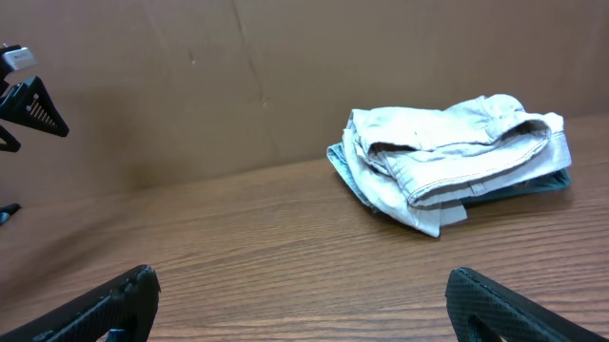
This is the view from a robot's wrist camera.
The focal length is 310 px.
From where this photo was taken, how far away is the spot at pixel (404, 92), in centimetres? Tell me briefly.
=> In camera coordinates, the spot at pixel (404, 92) has a depth of 58.2cm.
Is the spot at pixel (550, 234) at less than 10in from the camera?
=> No
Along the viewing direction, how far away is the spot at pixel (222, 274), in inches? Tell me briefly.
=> From the viewpoint of this photo, the spot at pixel (222, 274) is 15.2in away.
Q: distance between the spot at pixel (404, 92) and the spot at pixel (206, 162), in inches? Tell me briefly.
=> Going straight from the spot at pixel (404, 92) to the spot at pixel (206, 162) covers 16.7in.
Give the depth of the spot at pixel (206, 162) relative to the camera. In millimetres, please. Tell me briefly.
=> The z-distance from the camera to the spot at pixel (206, 162) is 659mm.
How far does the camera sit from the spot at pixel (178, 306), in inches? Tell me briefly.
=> The spot at pixel (178, 306) sits 13.9in from the camera.
